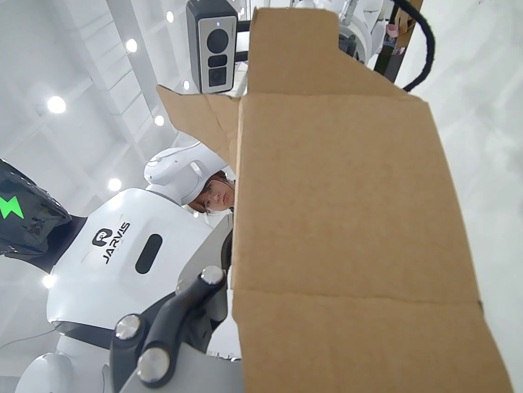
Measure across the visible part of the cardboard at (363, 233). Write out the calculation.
Physical size ≈ 6.9 cm
Opposite edges: (232, 269), (459, 208)
Apparent size = √((459 - 232)² + (269 - 208)²) = 235 px
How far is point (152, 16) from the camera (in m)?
4.53
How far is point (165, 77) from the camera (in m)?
5.28
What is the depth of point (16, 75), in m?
3.06
